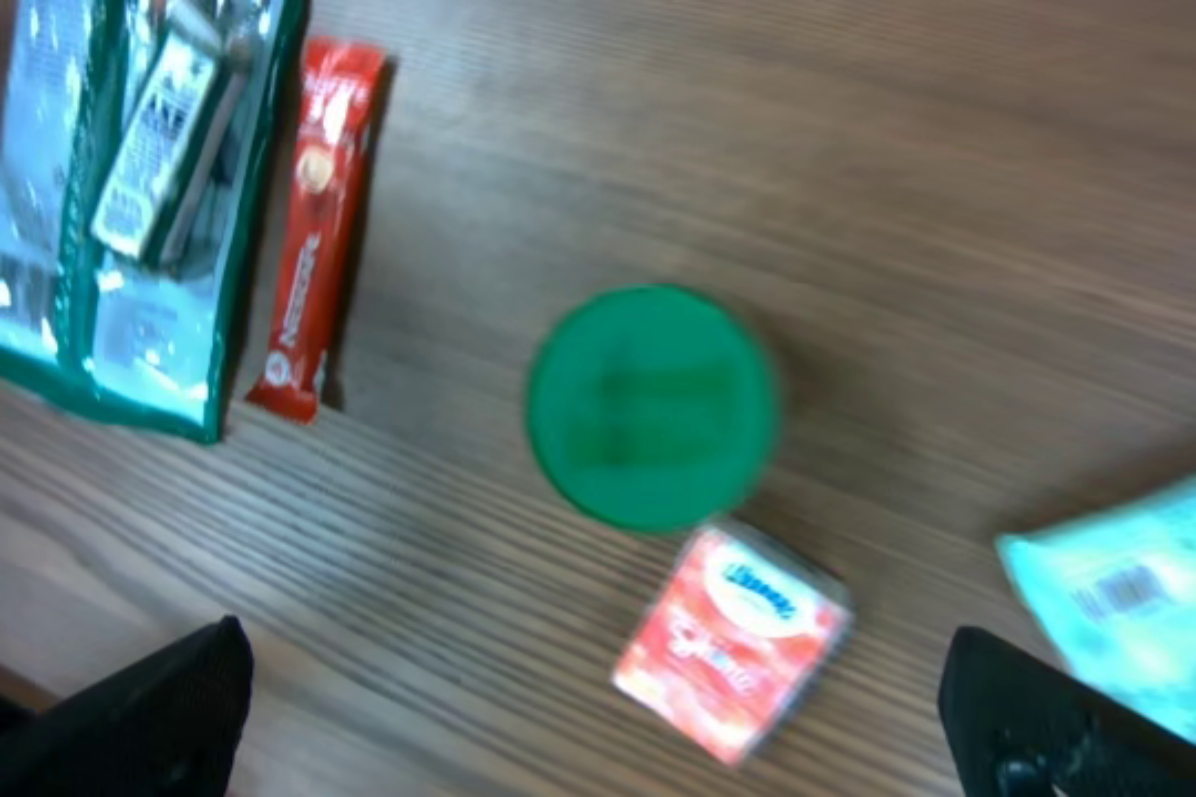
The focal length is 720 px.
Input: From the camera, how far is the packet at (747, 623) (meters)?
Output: 0.246
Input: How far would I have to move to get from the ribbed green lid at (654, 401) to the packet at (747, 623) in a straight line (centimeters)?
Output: 10.4
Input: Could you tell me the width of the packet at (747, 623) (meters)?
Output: 0.057
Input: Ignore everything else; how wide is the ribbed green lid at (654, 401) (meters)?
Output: 0.065
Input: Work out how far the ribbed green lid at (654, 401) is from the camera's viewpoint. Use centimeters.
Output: 18.6
